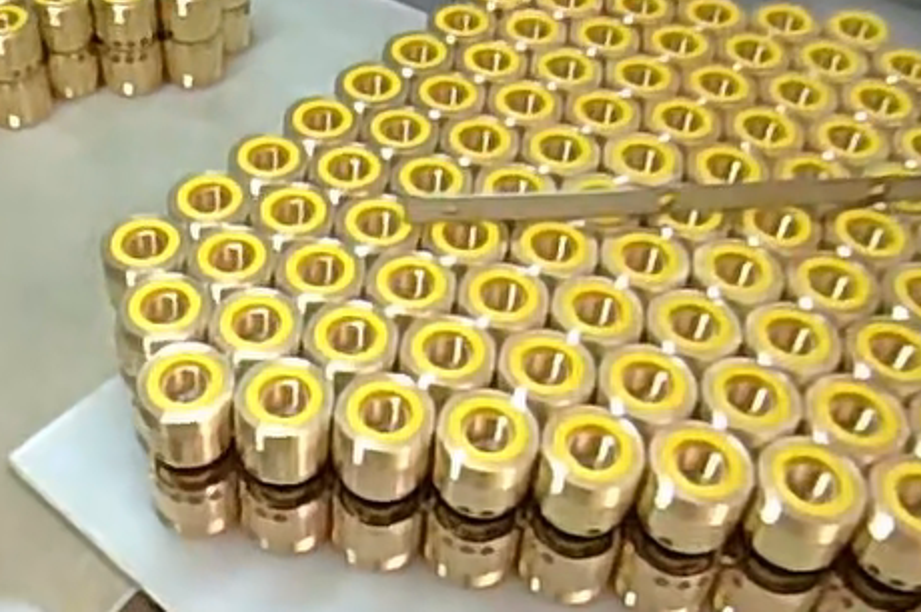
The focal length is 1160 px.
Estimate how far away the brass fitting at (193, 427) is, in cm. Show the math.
Opposite edges: (183, 342), (191, 537)
Physical size ≈ 8.6 cm
Size in pixels = √((191 − 183)² + (537 − 342)²) = 195 px
Distance = focal length × physical size / size in pixels = 1160 × 8.6 / 195 = 51.2 cm
